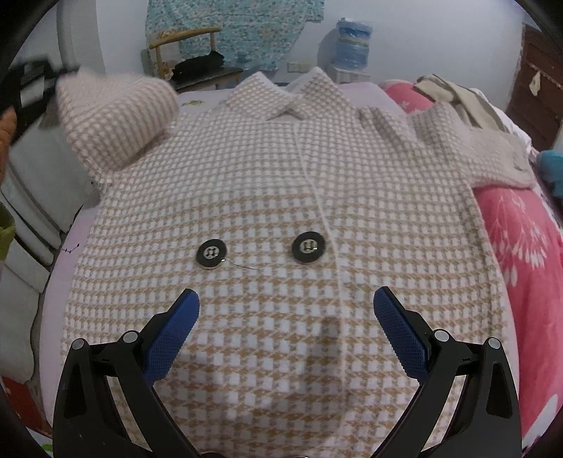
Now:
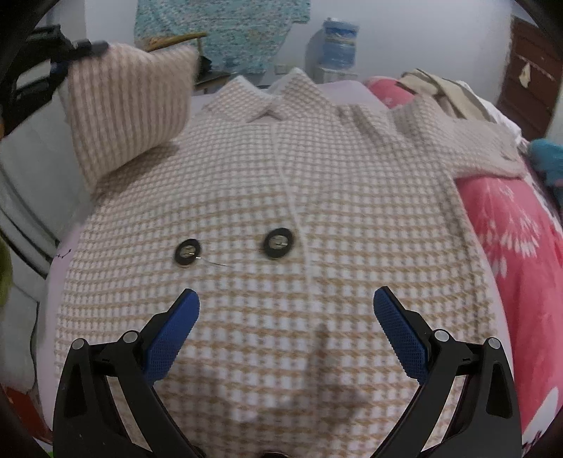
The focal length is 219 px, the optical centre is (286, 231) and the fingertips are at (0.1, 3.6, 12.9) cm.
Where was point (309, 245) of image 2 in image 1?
[339, 250]
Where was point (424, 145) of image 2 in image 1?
[444, 153]
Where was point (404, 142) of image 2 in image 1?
[425, 149]
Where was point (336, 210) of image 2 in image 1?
[362, 215]
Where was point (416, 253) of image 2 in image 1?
[438, 261]
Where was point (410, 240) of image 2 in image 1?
[433, 248]
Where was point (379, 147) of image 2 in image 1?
[400, 152]
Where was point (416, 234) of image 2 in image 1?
[438, 242]
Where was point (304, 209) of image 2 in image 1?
[330, 213]
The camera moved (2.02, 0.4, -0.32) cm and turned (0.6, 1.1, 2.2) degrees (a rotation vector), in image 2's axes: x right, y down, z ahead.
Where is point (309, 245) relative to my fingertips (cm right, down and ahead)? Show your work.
In image 1: (339, 250)
Lens distortion: small
With the camera's turn undone = (339, 250) rotated by (-0.6, -1.1, -2.2) degrees = (335, 250)
Disparity in x = 335 - 309 = 26 px
Pixels from centre = 335 - 286 = 49 px
Depth = (focal length · move right - pixels from centre · move ahead) / disparity = (219 · 2.02 - 49 · (-0.32)) / 26 = (442.38 - (-15.68)) / 26 = 458.06 / 26 = 17.6 cm
Right of the camera = (x - centre x) · depth / focal length = (309 - 286) · 17.6 / 219 = 1.8 cm
Down from the camera = (y - centre y) · depth / focal length = (245 - 231) · 17.6 / 219 = 1.1 cm
From the fingertips = (right, down, depth) - fingertips = (1.8, 1.1, 17.6) - (0.1, 3.6, 12.9) = (1.7, -2.5, 4.7) cm
Between the fingers? no
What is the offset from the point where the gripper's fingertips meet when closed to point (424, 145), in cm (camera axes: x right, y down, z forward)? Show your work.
In image 1: (444, 153)
Lens distortion: too large to triangulate
Depth ≈ 22.9 cm
Right of the camera ≈ 18.1 cm
Down from the camera ≈ -11.4 cm
From the fingertips = (right, down, depth) - fingertips = (18.1, -11.4, 22.9) - (0.1, 3.6, 12.9) = (18.0, -15.0, 10.0) cm
Between the fingers? no
